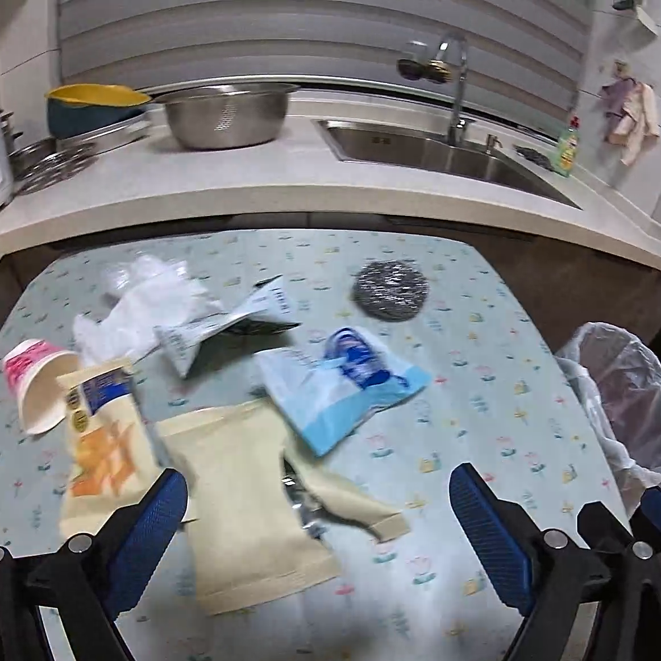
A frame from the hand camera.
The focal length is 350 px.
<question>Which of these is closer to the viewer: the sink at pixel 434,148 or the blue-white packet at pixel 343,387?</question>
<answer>the blue-white packet</answer>
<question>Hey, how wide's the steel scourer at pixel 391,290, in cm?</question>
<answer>~7.8 cm</answer>
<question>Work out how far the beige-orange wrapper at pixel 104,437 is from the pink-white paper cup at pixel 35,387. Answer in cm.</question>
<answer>~9.5 cm</answer>
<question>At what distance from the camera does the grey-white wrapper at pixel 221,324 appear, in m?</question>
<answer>~0.245 m</answer>
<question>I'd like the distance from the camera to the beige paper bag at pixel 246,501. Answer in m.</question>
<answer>~0.193 m</answer>
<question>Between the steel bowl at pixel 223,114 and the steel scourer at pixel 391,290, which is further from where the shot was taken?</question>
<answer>the steel bowl</answer>
